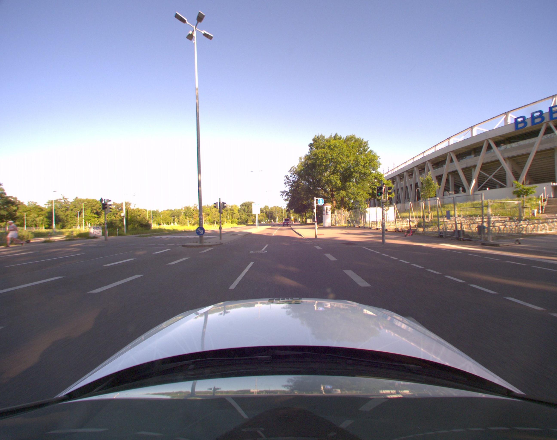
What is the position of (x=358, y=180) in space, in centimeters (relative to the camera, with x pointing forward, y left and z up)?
(4410, -1608, 803)

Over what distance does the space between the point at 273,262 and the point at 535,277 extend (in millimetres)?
6770

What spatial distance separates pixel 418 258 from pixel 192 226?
49203mm

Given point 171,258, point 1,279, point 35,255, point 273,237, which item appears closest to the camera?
point 1,279

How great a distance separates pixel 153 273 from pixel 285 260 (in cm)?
435

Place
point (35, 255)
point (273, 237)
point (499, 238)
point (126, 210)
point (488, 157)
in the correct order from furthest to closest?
point (488, 157)
point (126, 210)
point (273, 237)
point (499, 238)
point (35, 255)

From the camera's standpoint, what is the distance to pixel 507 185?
58535 millimetres

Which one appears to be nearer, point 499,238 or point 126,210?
point 499,238

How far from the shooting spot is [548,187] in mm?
47059

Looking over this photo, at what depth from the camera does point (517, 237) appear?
499 inches

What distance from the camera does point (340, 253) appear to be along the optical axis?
916cm

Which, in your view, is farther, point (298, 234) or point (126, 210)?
point (126, 210)

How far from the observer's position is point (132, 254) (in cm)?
1026

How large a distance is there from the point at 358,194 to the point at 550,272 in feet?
124

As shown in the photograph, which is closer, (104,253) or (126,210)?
(104,253)

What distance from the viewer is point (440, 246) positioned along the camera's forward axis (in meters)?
10.0

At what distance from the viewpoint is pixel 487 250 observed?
28.8 ft

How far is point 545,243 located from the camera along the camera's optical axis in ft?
34.3

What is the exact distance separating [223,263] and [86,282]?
367 cm

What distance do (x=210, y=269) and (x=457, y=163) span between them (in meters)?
81.7

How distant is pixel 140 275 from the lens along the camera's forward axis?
606 centimetres

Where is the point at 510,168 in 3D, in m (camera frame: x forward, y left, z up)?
(57.51, -62.86, 13.66)

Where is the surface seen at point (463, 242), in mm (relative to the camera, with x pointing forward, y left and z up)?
(11789, -10229, -1299)
